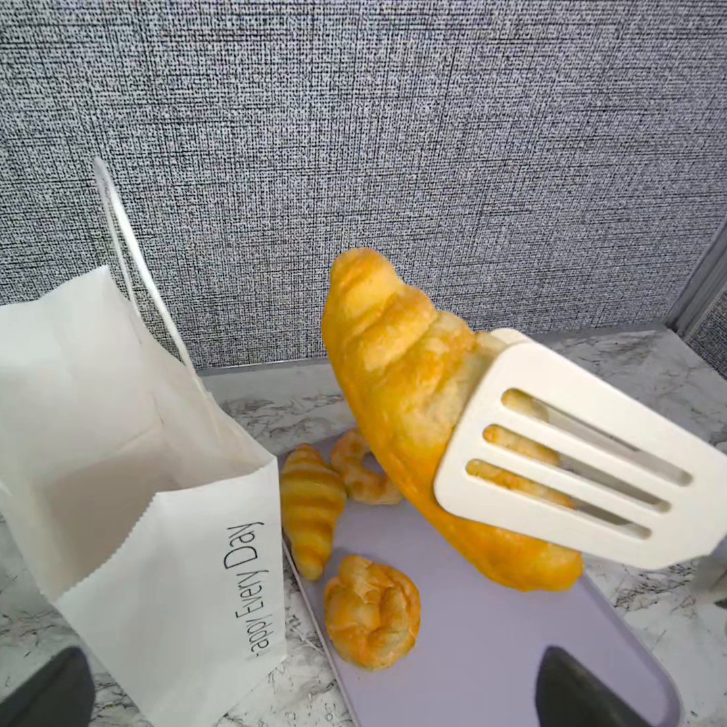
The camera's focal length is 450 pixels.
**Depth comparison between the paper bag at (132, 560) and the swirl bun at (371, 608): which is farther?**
the swirl bun

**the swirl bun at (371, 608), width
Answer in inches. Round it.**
3in

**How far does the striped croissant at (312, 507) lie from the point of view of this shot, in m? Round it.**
0.46m

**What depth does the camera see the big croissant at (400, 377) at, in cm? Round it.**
15cm

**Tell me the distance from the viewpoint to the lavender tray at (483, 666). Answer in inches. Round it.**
16in

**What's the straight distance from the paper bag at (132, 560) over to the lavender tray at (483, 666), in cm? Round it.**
34cm

